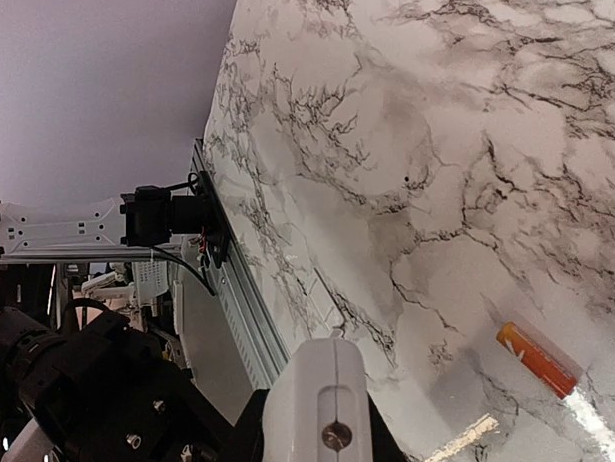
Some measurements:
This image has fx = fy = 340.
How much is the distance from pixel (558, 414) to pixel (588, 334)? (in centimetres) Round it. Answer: ~4 centimeters.
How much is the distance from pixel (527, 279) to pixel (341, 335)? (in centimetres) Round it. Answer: ~15 centimeters.
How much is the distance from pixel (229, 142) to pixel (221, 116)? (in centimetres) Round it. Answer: ~7 centimeters.
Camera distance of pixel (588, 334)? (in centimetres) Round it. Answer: ~10 centimeters.
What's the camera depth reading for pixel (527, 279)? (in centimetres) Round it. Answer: ~13 centimeters.
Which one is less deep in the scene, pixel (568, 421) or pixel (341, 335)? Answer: Pixel (568, 421).
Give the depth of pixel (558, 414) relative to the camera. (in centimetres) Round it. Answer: ~11 centimeters.
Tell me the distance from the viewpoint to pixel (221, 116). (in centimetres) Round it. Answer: ~52 centimeters.
